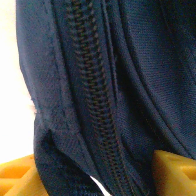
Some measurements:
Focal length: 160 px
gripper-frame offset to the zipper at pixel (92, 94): left by 0 cm, up by 5 cm, back by 2 cm
